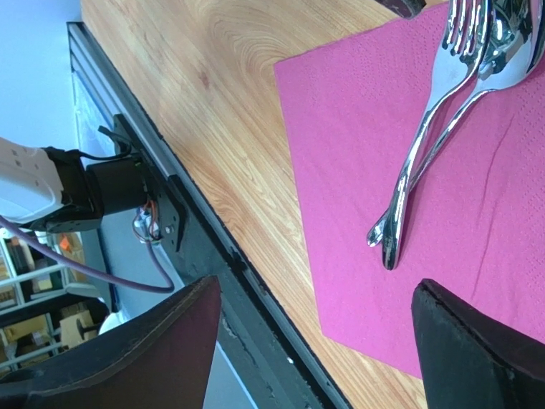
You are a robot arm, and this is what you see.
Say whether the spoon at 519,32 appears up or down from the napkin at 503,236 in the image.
up
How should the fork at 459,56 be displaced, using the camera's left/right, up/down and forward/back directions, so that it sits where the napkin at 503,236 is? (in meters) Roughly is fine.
right 0.03 / down 0.08 / forward 0.02
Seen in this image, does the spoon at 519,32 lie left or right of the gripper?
right
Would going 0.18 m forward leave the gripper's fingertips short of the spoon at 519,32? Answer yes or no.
no
